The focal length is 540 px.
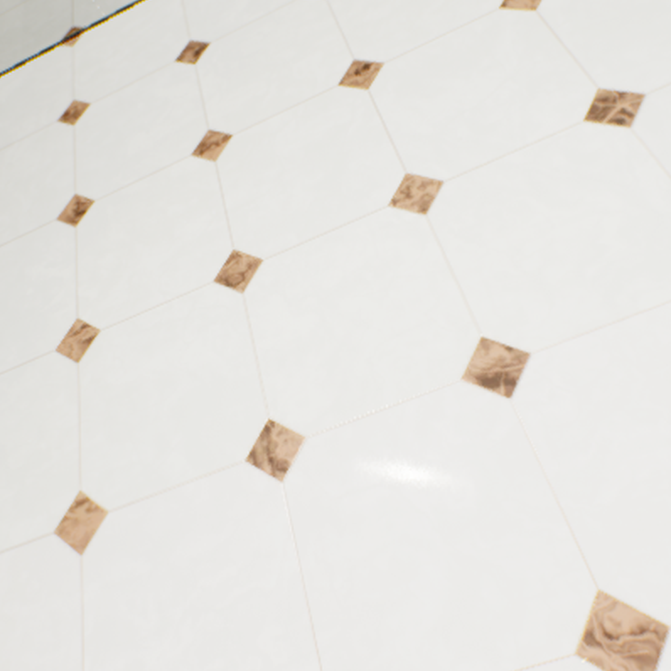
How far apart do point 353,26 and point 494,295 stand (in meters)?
1.61

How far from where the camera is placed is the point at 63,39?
133 inches

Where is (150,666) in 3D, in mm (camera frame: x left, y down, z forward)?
(545, 977, 1617)

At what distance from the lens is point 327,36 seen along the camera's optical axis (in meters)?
2.56

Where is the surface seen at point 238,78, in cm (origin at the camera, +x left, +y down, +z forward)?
(48, -127, 265)

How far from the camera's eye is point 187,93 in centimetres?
273

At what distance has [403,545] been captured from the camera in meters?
1.53

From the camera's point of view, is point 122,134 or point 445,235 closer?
point 445,235

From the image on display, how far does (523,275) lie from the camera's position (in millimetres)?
1746

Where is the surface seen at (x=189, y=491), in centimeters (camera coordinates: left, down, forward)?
(48, 52, 181)

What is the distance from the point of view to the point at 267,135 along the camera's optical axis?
94.8 inches

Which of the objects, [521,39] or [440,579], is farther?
[521,39]

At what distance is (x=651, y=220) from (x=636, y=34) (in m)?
0.84

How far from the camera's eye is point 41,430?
2121 millimetres

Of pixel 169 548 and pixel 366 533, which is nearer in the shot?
pixel 366 533

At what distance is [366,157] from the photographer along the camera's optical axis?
7.11ft

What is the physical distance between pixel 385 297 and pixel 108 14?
2.84 meters

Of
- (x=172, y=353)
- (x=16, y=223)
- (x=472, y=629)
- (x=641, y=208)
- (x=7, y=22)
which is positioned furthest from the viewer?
(x=7, y=22)

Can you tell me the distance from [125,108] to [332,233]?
158cm

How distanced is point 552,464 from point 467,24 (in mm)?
1880

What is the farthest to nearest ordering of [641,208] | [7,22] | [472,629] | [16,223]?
[7,22], [16,223], [641,208], [472,629]

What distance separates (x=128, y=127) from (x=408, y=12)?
58.8 inches

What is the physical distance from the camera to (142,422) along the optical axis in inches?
78.1
